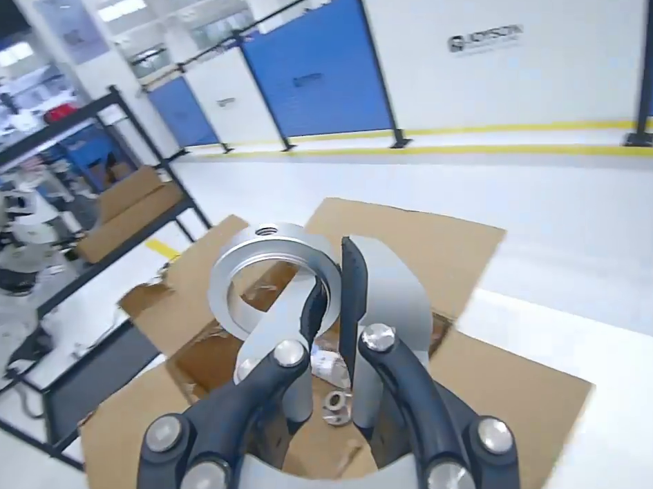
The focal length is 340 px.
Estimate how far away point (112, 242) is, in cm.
85.3
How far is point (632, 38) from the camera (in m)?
1.424
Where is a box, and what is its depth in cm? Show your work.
Position in the image: (136, 200)
Edge pixels: (106, 190), (137, 232)
Size in the image = √((137 − 106)² + (232 − 190)²) = 52 px
Real size ≈ 13.2 cm
Depth = focal length × real size ÷ size in the image = 340 × 13.2 ÷ 52 = 86.3 cm
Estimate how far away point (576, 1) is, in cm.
147.1
